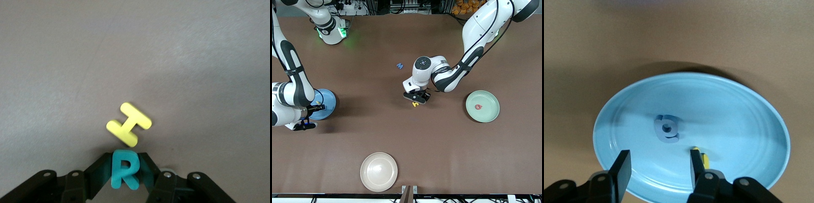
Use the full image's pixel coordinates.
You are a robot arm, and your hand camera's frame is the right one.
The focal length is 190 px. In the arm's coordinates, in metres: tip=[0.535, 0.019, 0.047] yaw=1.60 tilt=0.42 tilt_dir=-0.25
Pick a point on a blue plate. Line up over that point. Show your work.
Blue plate: pixel (731, 112)
Spot straight below the gripper: (666, 126)
Gap right in the image ≈ 0.063 m
Gap up in the image ≈ 0.019 m
Image right, in the arm's axes = (cos(yaw), sin(yaw)) = (cos(1.60), sin(1.60)) = (-0.029, 1.000)
Image up, in the arm's axes = (-sin(yaw), cos(yaw)) = (-1.000, -0.029)
Move = gap right * image right + gap up * image up = 0.063 * (-0.029, 1.000) + 0.019 * (-1.000, -0.029) = (-0.021, 0.062) m
Target = tip + move = (0.535, 0.019) + (-0.021, 0.062) = (0.514, 0.081) m
Length of the move = sqrt((-0.021)^2 + 0.062^2) = 0.065 m
Already lined up (within 0.02 m)? 0.065 >= 0.02, so no
